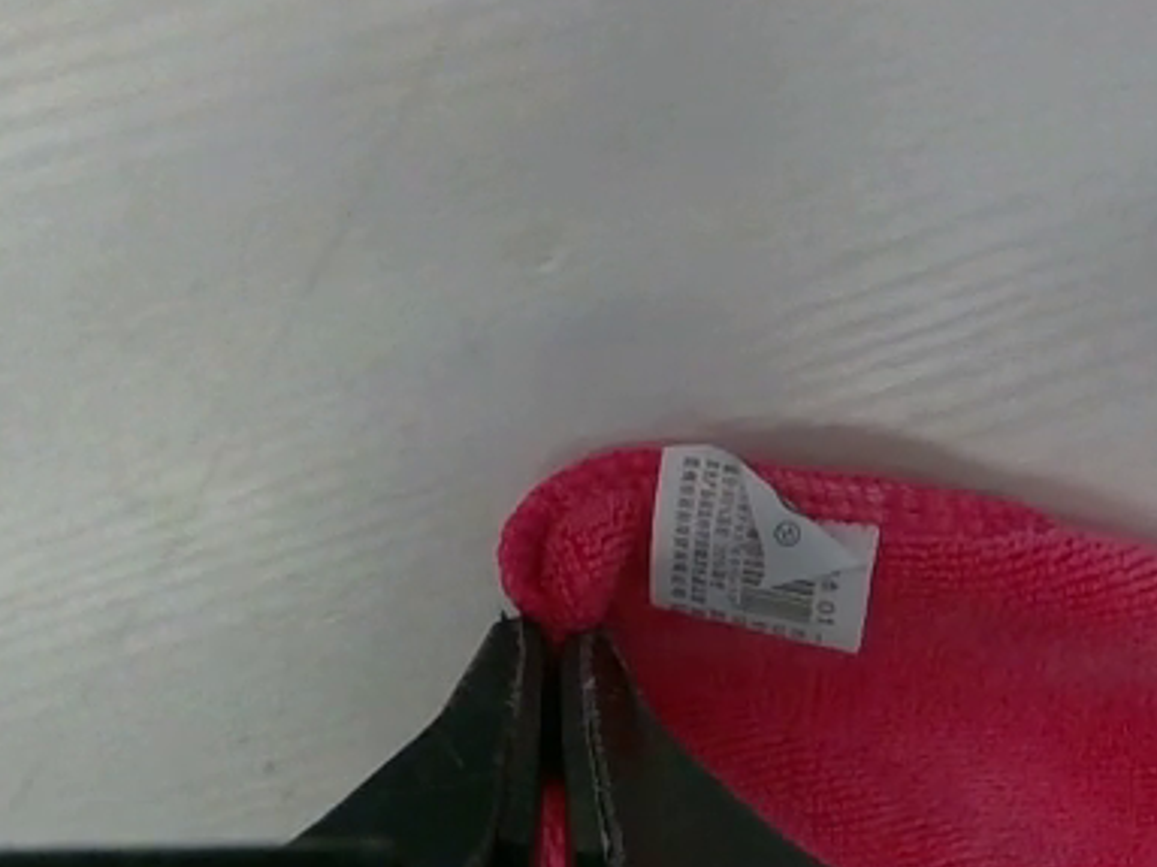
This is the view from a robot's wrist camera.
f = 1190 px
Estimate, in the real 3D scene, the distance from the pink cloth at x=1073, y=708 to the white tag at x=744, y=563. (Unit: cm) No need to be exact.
roughly 5 cm
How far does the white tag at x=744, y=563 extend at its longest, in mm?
roughly 27 mm
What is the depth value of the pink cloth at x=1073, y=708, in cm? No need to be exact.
roughly 15 cm
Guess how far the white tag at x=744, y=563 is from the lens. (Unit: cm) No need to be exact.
roughly 14 cm
